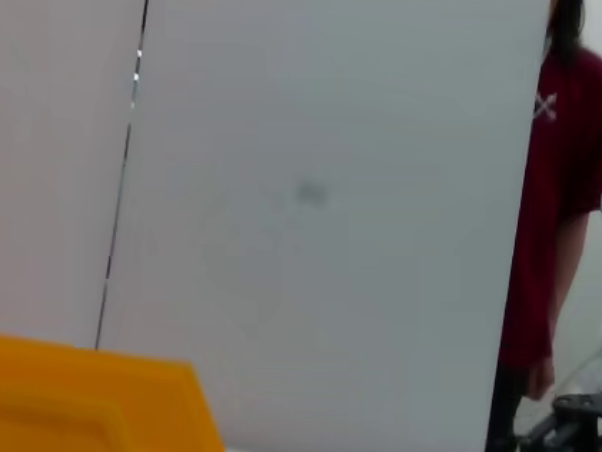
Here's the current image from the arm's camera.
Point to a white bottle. Not visible.
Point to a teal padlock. Not in view.
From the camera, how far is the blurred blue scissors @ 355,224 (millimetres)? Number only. Blurred blue scissors not found.
